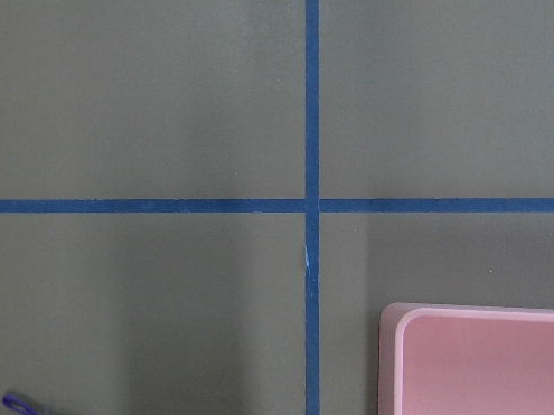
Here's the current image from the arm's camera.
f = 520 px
Depth of the spot at (290, 390) from the viewer?
Approximately 373 mm.
From the camera's point of view, is the spot at (190, 148) more than 200 mm away? Answer yes or no.
Yes.
So how far away from us is the spot at (119, 27) in this picture?
Approximately 391 mm.
How far into the scene is the spot at (213, 229), counting from the camera?
Approximately 381 mm.
the depth at the spot at (307, 290)?
Approximately 376 mm.
